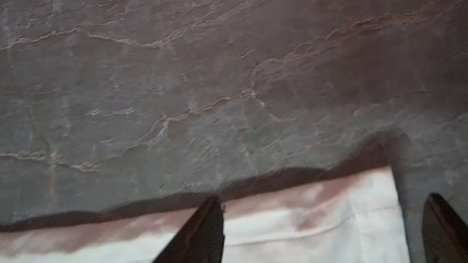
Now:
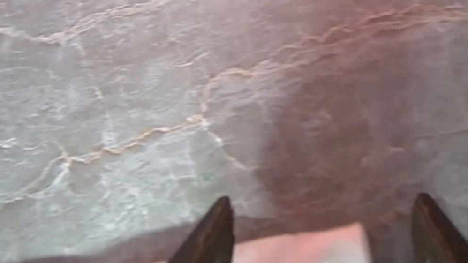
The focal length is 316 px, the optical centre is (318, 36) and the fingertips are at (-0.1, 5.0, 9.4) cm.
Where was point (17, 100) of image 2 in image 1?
[133, 84]
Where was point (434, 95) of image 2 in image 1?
[399, 70]
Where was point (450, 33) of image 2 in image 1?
[409, 30]
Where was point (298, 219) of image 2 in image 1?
[314, 151]
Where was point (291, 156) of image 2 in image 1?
[309, 112]
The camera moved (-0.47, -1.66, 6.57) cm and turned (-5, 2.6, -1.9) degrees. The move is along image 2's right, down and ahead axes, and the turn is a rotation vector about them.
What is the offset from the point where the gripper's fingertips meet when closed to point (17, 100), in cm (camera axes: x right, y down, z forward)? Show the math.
In image 1: (133, 84)
Lens distortion: small
Without the rotation = (133, 84) rotated by (5, -2.6, 1.9) degrees = (114, 51)
Shift in x = 114 - 17 = 97 px
Pixels from centre = 114 - 318 = -204 px
Depth = (focal length × move right - pixels from centre × move ahead) / shift = (316 × (-0.47) - (-204) × 6.57) / 97 = (-148.52 - (-1340.28)) / 97 = 1191.76 / 97 = 12.3 cm
Right of the camera ≈ -11.7 cm
Down from the camera ≈ 2.3 cm
From the fingertips = (right, down, depth) - fingertips = (-11.7, 2.3, 12.3) - (-0.1, 5.0, 9.4) = (-11.6, -2.7, 2.9) cm
If I closed now, would that point be between the fingertips? no
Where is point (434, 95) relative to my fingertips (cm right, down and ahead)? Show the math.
In image 1: (399, 70)
Lens distortion: small
Without the rotation = (399, 70) rotated by (5, -2.6, 1.9) degrees = (383, 44)
Shift in x = 383 - 434 = -51 px
Pixels from centre = 383 - 318 = 65 px
Depth = (focal length × move right - pixels from centre × move ahead) / shift = (316 × (-0.47) - 65 × 6.57) / (-51) = (-148.52 - 427.05) / (-51) = -575.57 / (-51) = 11.3 cm
Right of the camera = (x - centre x) × depth / focal length = (434 - 318) × 11.3 / 316 = 4.1 cm
Down from the camera = (y - centre y) × depth / focal length = (95 - 36) × 11.3 / 316 = 2.1 cm
From the fingertips = (right, down, depth) - fingertips = (4.1, 2.1, 11.3) - (-0.1, 5.0, 9.4) = (4.2, -2.9, 1.9) cm
If I closed now, would that point be between the fingertips? no
